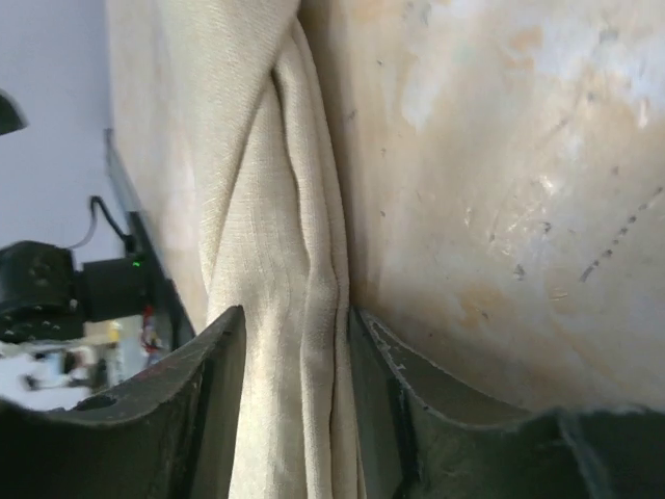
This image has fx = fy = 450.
[request] Between pixel column 635, row 283 and pixel column 352, row 295, which is nearer the lens?
[reply] In the depth comparison of pixel column 352, row 295 and pixel column 635, row 283, the closer one is pixel column 635, row 283.
[request] What depth does the camera see pixel column 72, row 178 at?
[reply] The distance between the lens and pixel column 72, row 178 is 66.1 centimetres.
[request] Range to pixel column 552, row 61?
[reply] The camera sees pixel column 552, row 61 at a depth of 8.5 centimetres.
[request] Which is the closer of the two, pixel column 540, row 41 or pixel column 331, row 270?
[reply] In the comparison between pixel column 540, row 41 and pixel column 331, row 270, the closer to the camera is pixel column 540, row 41.
